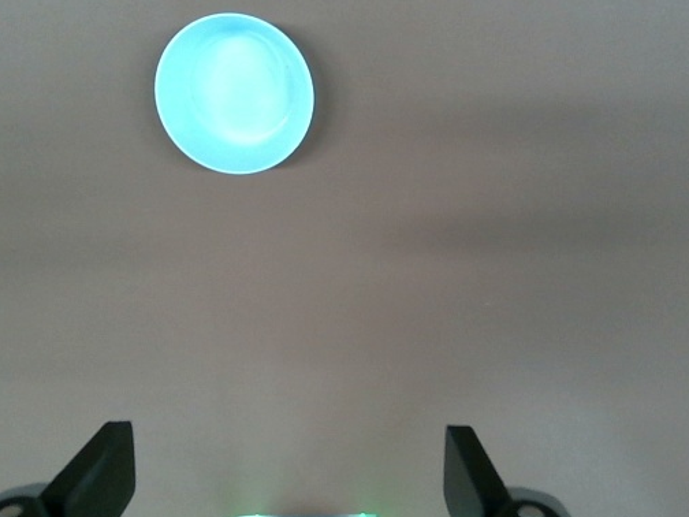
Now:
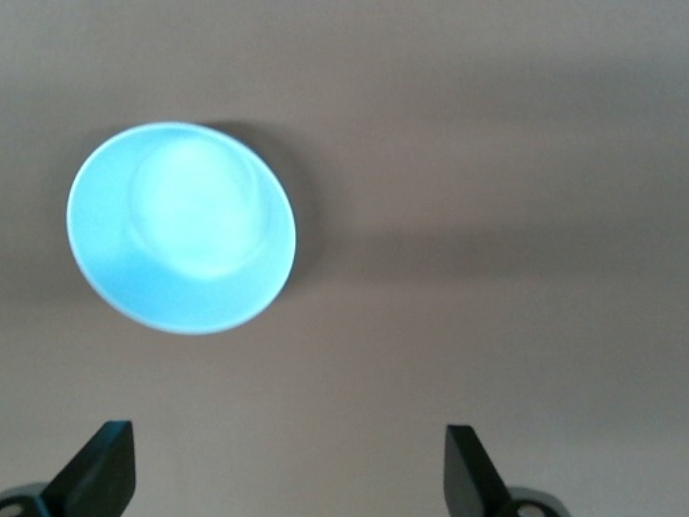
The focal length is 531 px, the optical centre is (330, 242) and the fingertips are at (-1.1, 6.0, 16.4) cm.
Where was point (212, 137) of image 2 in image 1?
[260, 34]
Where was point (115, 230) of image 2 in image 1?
[182, 102]
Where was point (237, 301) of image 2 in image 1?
[264, 156]
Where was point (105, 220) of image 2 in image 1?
[175, 93]
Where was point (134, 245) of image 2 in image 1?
[192, 116]
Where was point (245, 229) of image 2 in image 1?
[273, 107]
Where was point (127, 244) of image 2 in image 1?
[188, 114]
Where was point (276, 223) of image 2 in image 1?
[298, 98]
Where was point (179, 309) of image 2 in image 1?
[222, 162]
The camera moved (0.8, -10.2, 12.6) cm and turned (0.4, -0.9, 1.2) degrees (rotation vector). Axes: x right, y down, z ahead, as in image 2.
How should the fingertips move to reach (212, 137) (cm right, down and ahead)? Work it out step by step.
Same point in image 1: (260, 34)
Lens distortion: small
Corrected for the turn = (260, 34) rotated by (-0.4, 0.9, -1.2) degrees = (264, 40)
Shift in y = 40 − 137 = -97 px
Pixels from centre = 40 − 242 = -202 px
Depth = (focal length × move down − pixels from centre × move ahead) ÷ shift = (531 × (-10.2) − (-202) × 12.6) ÷ (-97) = (-5416.2 − (-2545.2)) ÷ (-97) = -2871 ÷ (-97) = 29.6 cm
Right of the camera = (x − centre x) × depth ÷ focal length = (212 − 330) × 29.6 ÷ 531 = -6.6 cm
Down from the camera = (y − centre y) × depth ÷ focal length = (137 − 242) × 29.6 ÷ 531 = -5.9 cm
Offset = (right, down, depth) − fingertips = (-6.6, -5.9, 29.6) − (-1.1, 6.0, 16.4) = (-5.5, -11.9, 13.2) cm
Between the fingers? no
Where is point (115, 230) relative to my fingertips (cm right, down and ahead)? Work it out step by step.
Same point in image 1: (182, 102)
Lens distortion: small
Corrected for the turn = (182, 102) rotated by (-0.4, 0.9, -1.2) degrees = (188, 110)
Shift in y = 110 − 230 = -120 px
Pixels from centre = 110 − 242 = -132 px
Depth = (focal length × move down − pixels from centre × move ahead) ÷ shift = (531 × (-10.2) − (-132) × 12.6) ÷ (-120) = (-5416.2 − (-1663.2)) ÷ (-120) = -3753 ÷ (-120) = 31.3 cm
Right of the camera = (x − centre x) × depth ÷ focal length = (115 − 330) × 31.3 ÷ 531 = -12.7 cm
Down from the camera = (y − centre y) × depth ÷ focal length = (230 − 242) × 31.3 ÷ 531 = -0.7 cm
Offset = (right, down, depth) − fingertips = (-12.7, -0.7, 31.3) − (-1.1, 6.0, 16.4) = (-11.6, -6.7, 14.9) cm
Between the fingers? no
